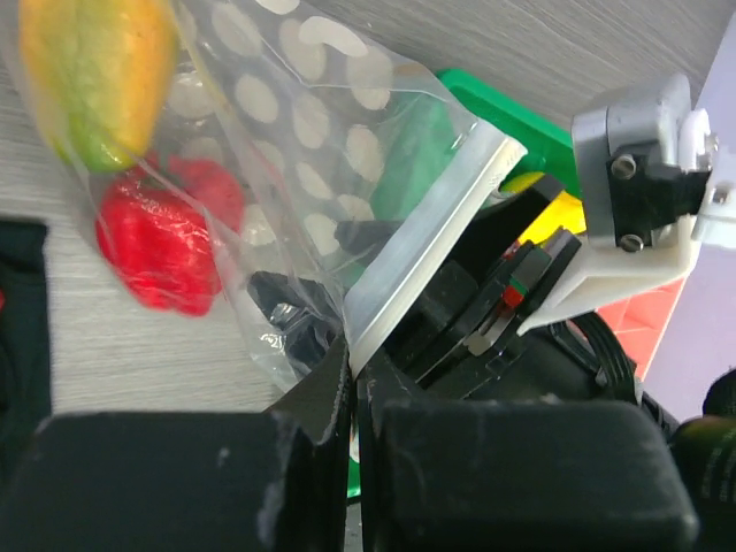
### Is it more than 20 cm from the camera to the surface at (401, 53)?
yes

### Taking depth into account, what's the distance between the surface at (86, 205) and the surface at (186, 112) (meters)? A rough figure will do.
0.08

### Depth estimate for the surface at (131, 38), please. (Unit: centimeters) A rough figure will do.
21

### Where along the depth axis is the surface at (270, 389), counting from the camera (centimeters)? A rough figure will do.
40

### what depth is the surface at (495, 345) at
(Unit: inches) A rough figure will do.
6

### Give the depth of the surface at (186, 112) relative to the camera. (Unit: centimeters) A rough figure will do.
27

